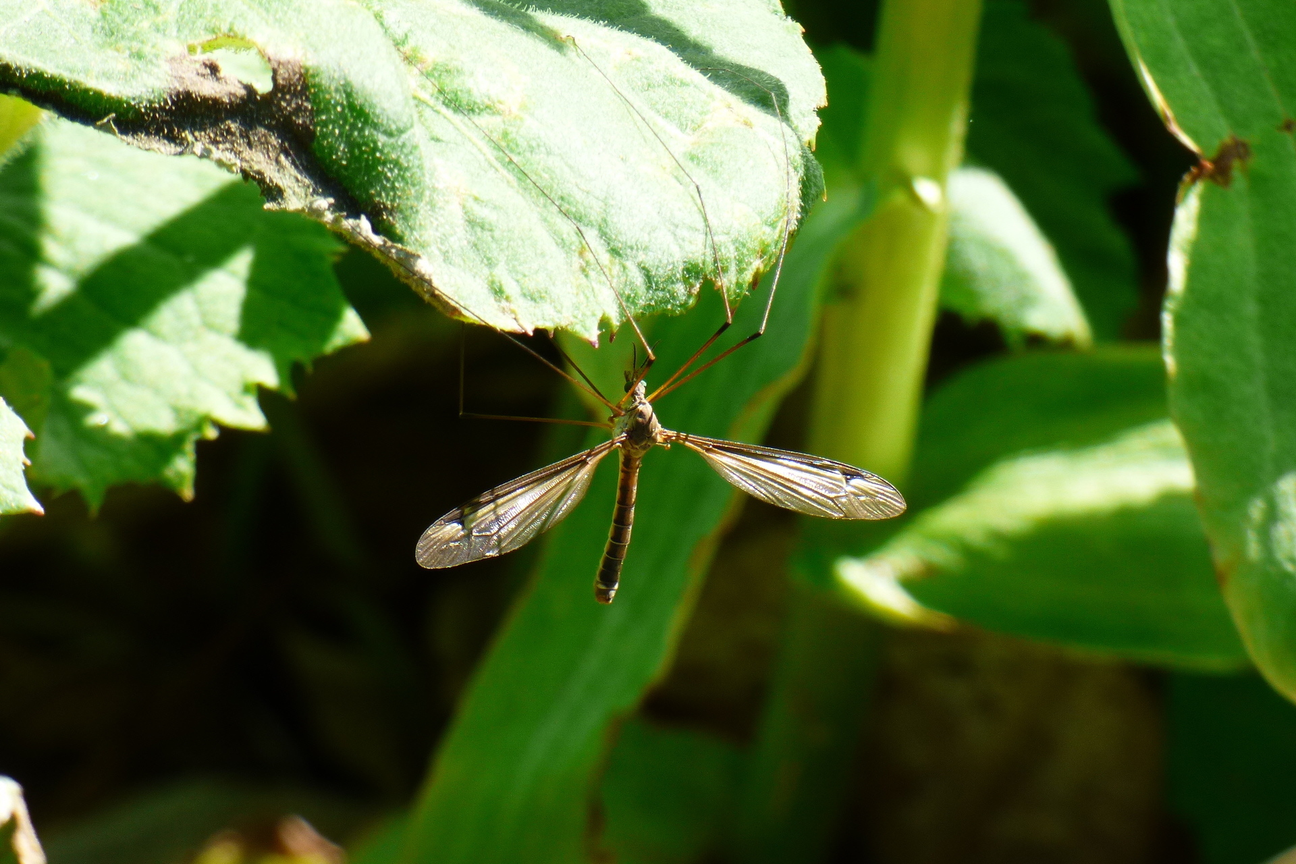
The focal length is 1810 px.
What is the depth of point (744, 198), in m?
0.108
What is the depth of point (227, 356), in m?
0.124
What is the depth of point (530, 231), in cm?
10.7
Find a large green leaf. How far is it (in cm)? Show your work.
Location: (1049, 516)
Endpoints: (815, 531), (1204, 539)
Size in the image = sqrt((1204 - 815)^2 + (539 - 531)^2) = 389 px
Physical size: about 3.2 cm
Depth = focal length * physical size / size in the image = 1810 * 3.2 / 389 = 14.9 cm
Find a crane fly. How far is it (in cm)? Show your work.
Location: (640, 434)
Endpoints: (419, 539), (769, 318)
Size in the image = sqrt((769 - 419)^2 + (539 - 318)^2) = 414 px
Physical size: about 3.2 cm
Depth = focal length * physical size / size in the image = 1810 * 3.2 / 414 = 14.0 cm
